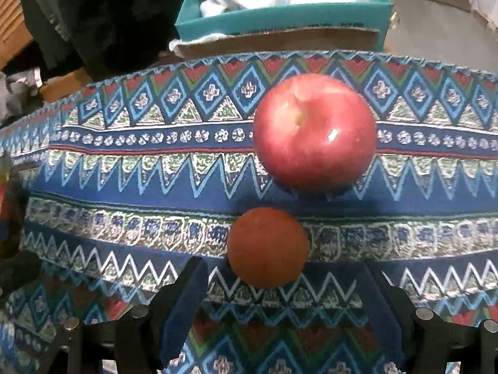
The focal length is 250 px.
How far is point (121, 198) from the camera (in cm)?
17.7
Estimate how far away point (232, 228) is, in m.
0.135
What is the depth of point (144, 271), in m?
0.157
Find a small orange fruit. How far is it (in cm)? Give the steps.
Location: (268, 246)
Edges: (226, 247), (310, 247)
Apparent size = 310 - 226 = 84 px
Real size: about 4.5 cm
Depth = focal length * real size / apparent size = 250 * 4.5 / 84 = 13.4 cm
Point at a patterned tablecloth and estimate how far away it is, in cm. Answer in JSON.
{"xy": [476, 195], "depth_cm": 15.7}
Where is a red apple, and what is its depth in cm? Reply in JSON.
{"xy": [314, 131], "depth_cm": 12.1}
